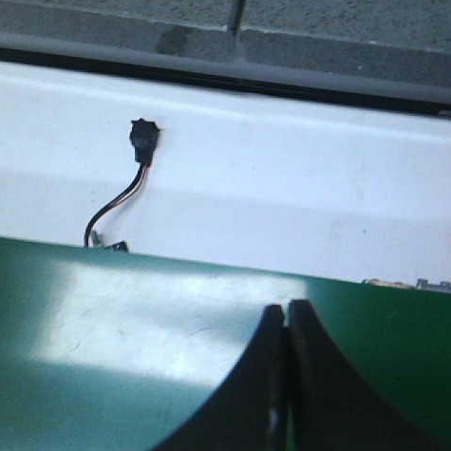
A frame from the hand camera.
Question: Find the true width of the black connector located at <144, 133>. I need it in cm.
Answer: 2.2 centimetres

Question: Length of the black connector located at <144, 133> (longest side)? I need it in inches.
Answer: 1.4 inches

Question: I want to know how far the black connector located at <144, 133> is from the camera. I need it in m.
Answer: 0.399 metres

